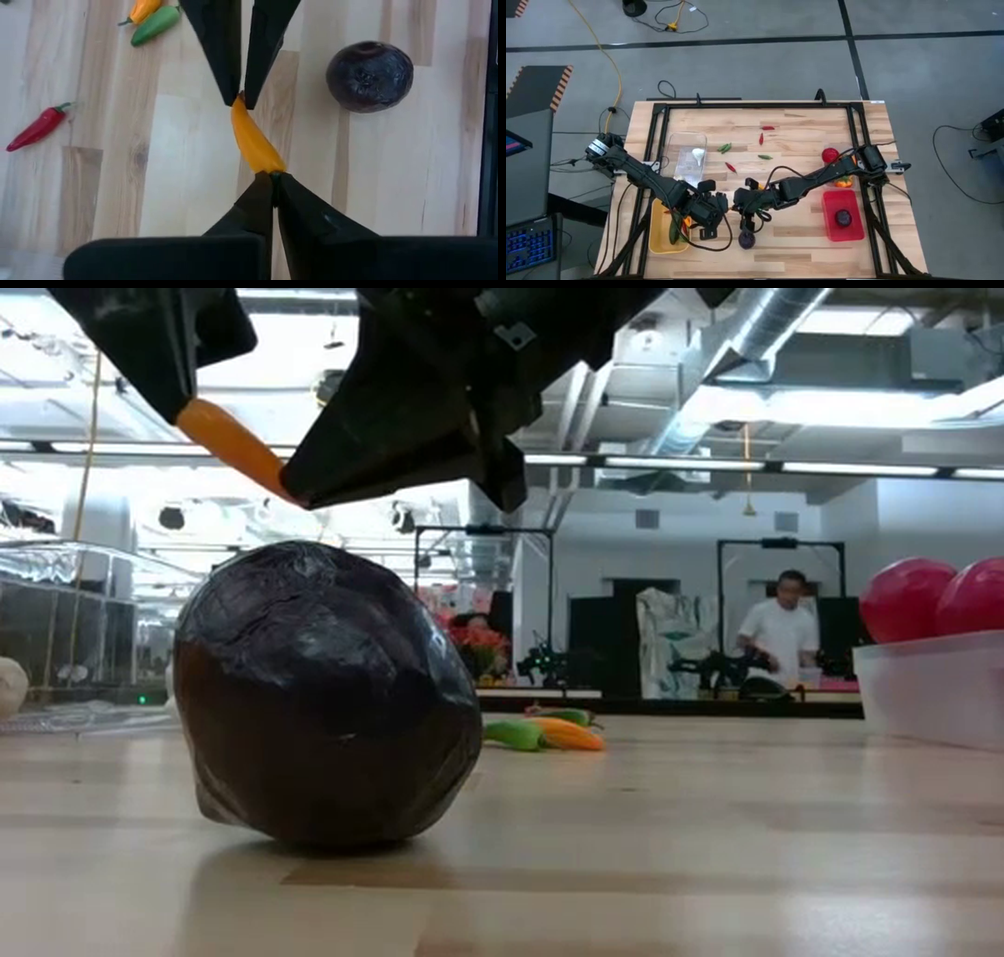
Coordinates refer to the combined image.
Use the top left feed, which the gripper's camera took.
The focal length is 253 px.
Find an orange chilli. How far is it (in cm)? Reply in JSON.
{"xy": [256, 145], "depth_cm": 11.6}
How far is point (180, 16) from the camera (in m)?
0.244
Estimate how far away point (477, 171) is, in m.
0.241
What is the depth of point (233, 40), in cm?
11.2
